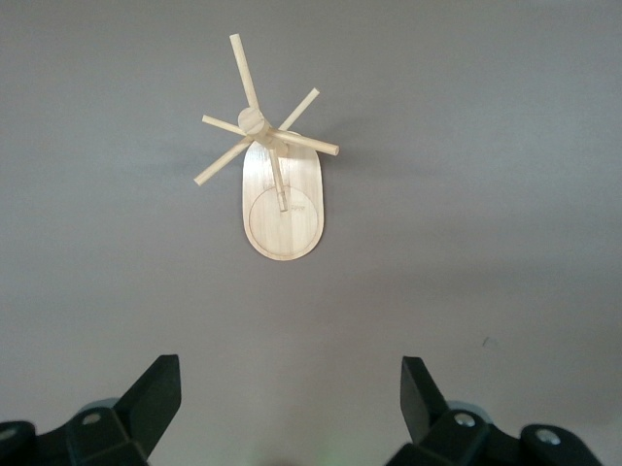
What translation, sideways and vertical only, points the jaws at the rack at column 281, row 199? Answer in a sentence. In the wrist camera view, aligning the jaws with the rack at column 281, row 199 takes a move of 31 mm to the left and 82 mm up.
Would the rack at column 281, row 199 remain out ahead of the end effector after it moves 600 mm forward? Answer yes or no. no
